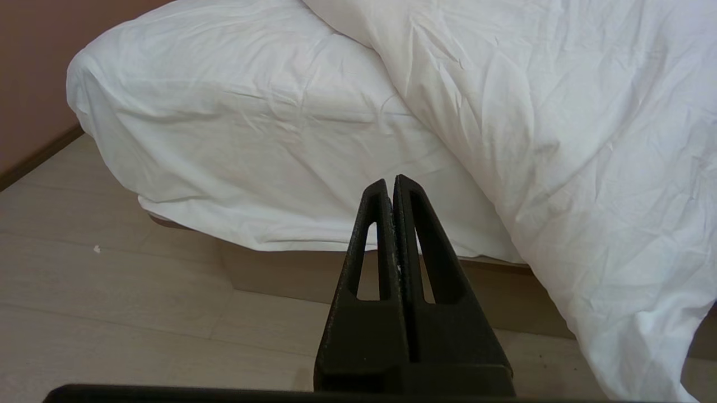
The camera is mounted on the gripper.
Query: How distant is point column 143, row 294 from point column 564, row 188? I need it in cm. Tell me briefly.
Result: Roughly 90.7 cm in a straight line.
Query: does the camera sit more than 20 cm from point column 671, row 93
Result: Yes
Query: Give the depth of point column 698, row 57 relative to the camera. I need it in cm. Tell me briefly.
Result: It's 34.5 cm away.
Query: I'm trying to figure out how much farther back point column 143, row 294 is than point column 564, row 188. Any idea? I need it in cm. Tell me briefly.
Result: That's about 51.9 cm.
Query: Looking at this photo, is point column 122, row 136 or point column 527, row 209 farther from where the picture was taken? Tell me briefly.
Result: I'd go with point column 122, row 136.
